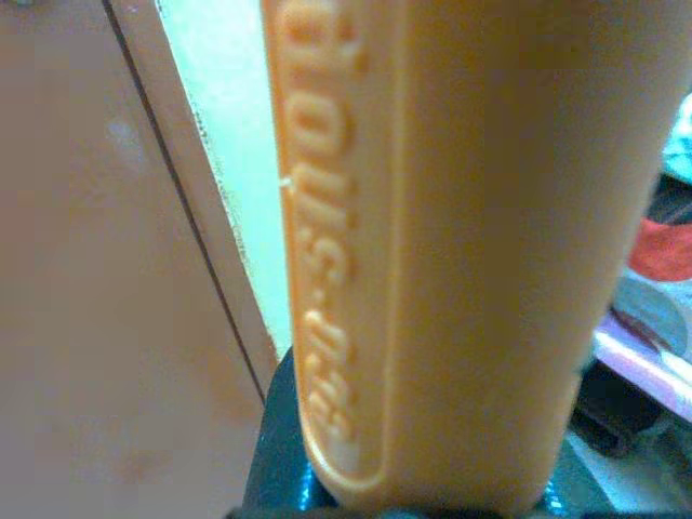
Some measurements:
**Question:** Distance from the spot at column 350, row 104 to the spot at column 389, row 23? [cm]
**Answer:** 0.9

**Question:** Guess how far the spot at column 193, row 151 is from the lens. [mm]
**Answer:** 452

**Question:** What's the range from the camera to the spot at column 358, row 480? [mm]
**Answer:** 66

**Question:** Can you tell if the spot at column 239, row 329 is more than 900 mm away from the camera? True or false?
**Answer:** False.

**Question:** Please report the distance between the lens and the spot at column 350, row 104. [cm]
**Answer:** 4.5

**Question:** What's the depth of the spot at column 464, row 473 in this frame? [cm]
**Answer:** 6.1

